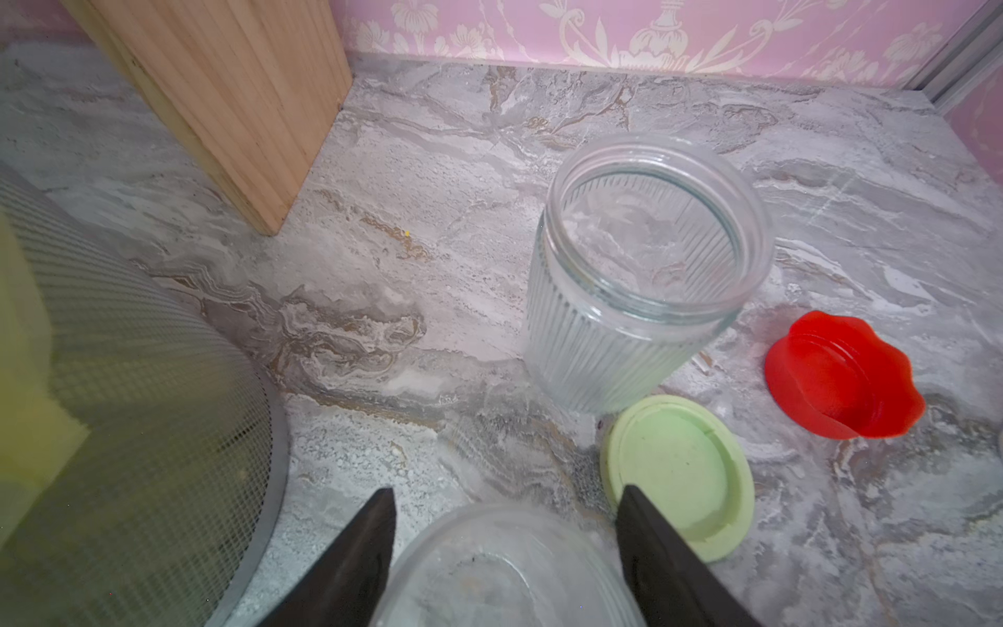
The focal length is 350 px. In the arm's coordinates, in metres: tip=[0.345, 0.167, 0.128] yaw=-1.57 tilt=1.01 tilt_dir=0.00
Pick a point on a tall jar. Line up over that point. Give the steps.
Tall jar: pixel (618, 275)
Spot straight below the gripper: (500, 523)
Error right in the image ≈ 0.036 m
Error up in the image ≈ 0.062 m
Image right, in the arm's axes = (cos(yaw), sin(yaw)) = (cos(-1.57), sin(-1.57)) = (0.001, -1.000)
Image up, in the arm's axes = (-sin(yaw), cos(yaw)) = (1.000, 0.001)
Move = error right × image right + error up × image up = 0.036 × (0.001, -1.000) + 0.062 × (1.000, 0.001) = (0.062, -0.036) m
Target = tip + move = (0.345, 0.167) + (0.062, -0.036) = (0.407, 0.131) m
Distance to move = √(0.062² + (-0.036)²) = 0.072 m
Lined up before moving (within 0.02 m)? 0.072 ≥ 0.02, so no
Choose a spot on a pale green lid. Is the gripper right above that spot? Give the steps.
Pale green lid: pixel (670, 449)
Spot straight below the gripper: (500, 523)
Error right in the image ≈ 0.098 m
Error up in the image ≈ 0.036 m
Image right, in the arm's axes = (cos(yaw), sin(yaw)) = (cos(-1.57), sin(-1.57)) = (0.001, -1.000)
Image up, in the arm's axes = (-sin(yaw), cos(yaw)) = (1.000, 0.001)
Move = error right × image right + error up × image up = 0.098 × (0.001, -1.000) + 0.036 × (1.000, 0.001) = (0.036, -0.098) m
Target = tip + move = (0.345, 0.167) + (0.036, -0.098) = (0.381, 0.069) m
Distance to move = √(0.036² + (-0.098)²) = 0.104 m
Lined up (within 0.02 m)? 0.104 ≥ 0.02, so no
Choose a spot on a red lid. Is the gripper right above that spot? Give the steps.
Red lid: pixel (837, 375)
Spot straight below the gripper: (500, 523)
Error right in the image ≈ 0.220 m
Error up in the image ≈ 0.081 m
Image right, in the arm's axes = (cos(yaw), sin(yaw)) = (cos(-1.57), sin(-1.57)) = (0.001, -1.000)
Image up, in the arm's axes = (-sin(yaw), cos(yaw)) = (1.000, 0.001)
Move = error right × image right + error up × image up = 0.220 × (0.001, -1.000) + 0.081 × (1.000, 0.001) = (0.081, -0.220) m
Target = tip + move = (0.345, 0.167) + (0.081, -0.220) = (0.426, -0.053) m
Distance to move = √(0.081² + (-0.220)²) = 0.234 m
Lined up (within 0.02 m)? 0.234 ≥ 0.02, so no
